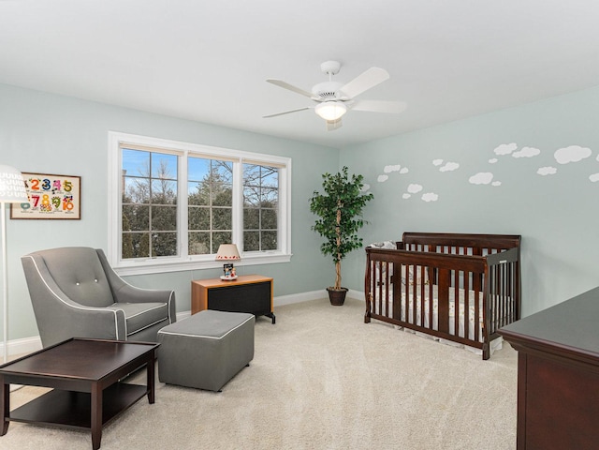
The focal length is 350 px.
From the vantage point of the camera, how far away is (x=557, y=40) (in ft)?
7.43

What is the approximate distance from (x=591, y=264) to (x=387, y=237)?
2.25 metres

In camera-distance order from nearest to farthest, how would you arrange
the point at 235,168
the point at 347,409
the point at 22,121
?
the point at 347,409 < the point at 22,121 < the point at 235,168

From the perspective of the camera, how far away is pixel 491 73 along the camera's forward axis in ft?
9.07

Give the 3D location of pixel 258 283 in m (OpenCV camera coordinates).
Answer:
(-0.47, 0.67, 4.00)

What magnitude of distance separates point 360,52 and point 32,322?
142 inches

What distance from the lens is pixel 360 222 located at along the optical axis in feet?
16.1

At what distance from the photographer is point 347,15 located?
1985 millimetres

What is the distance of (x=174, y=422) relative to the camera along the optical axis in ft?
6.57

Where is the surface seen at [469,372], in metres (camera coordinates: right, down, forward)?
(1.30, 1.13, 2.67)

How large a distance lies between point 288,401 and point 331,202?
302cm

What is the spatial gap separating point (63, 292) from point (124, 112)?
6.34ft

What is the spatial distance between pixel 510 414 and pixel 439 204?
2.66 metres

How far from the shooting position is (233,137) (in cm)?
441

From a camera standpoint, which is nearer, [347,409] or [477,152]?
[347,409]

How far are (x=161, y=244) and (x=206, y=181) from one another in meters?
0.93

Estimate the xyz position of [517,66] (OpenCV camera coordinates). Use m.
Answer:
(1.64, -1.20, 2.63)

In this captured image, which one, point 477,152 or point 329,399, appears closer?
point 329,399

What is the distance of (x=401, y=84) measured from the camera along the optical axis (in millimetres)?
2986

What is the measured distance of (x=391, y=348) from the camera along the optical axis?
3.19m

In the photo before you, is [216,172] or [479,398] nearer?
[479,398]

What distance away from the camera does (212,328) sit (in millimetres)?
2500

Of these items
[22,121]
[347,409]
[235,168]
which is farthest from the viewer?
[235,168]
